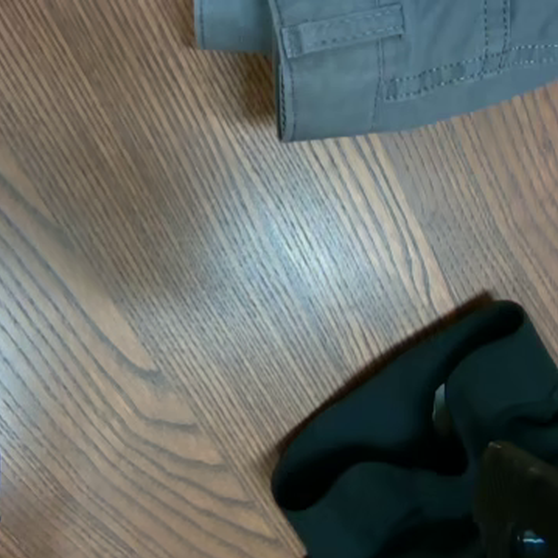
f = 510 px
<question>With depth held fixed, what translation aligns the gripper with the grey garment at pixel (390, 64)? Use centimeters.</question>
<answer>right: 5.7 cm, up: 6.2 cm</answer>
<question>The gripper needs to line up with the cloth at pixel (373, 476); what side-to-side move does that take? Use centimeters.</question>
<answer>right: 7.5 cm</answer>
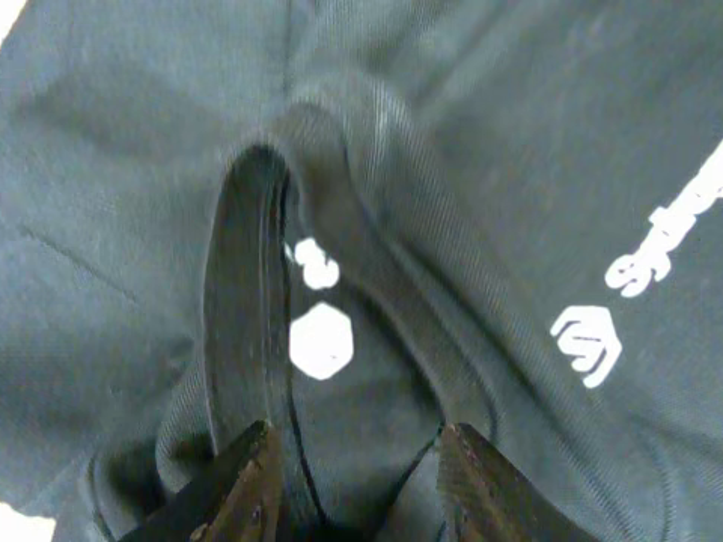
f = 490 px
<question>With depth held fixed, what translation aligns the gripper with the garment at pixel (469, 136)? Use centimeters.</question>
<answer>right: 3.2 cm, up: 4.7 cm</answer>
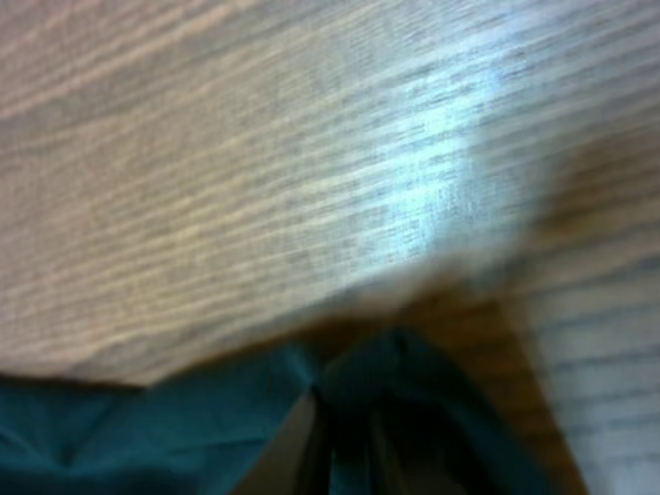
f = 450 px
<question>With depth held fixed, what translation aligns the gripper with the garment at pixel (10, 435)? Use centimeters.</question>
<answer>left: 16.1 cm, down: 9.9 cm</answer>
